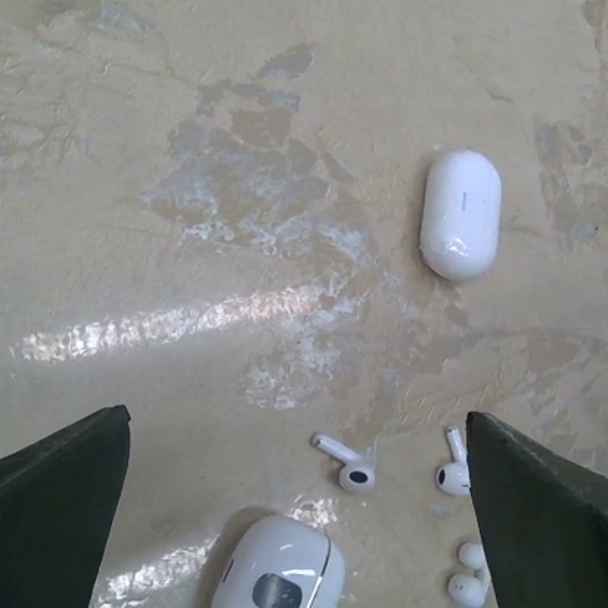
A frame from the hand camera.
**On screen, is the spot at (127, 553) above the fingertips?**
no

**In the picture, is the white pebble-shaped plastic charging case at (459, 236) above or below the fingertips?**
above

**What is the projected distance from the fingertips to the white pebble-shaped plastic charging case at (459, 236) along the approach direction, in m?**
0.130 metres

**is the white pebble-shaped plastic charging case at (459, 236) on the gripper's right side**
yes

